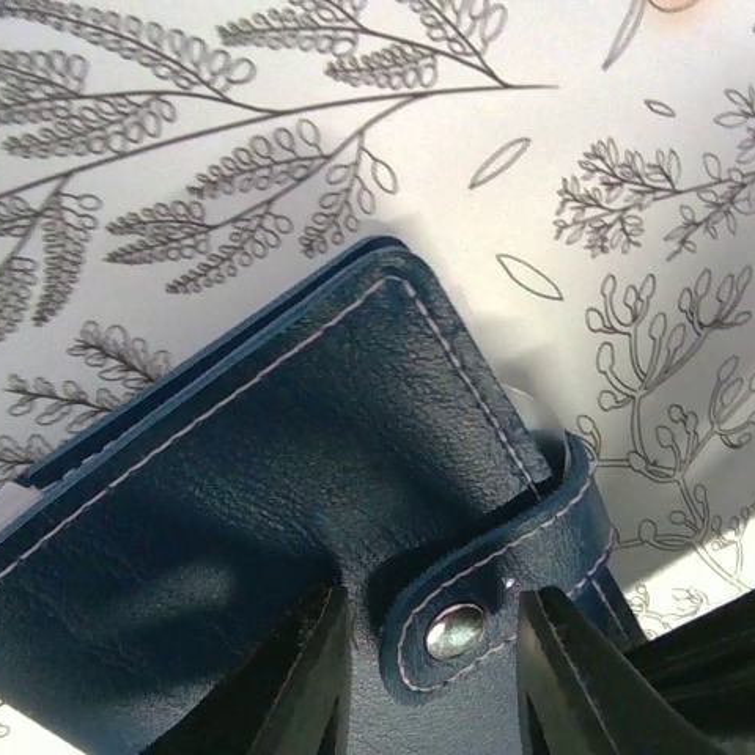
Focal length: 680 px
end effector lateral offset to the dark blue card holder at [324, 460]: 1.5 centimetres to the left
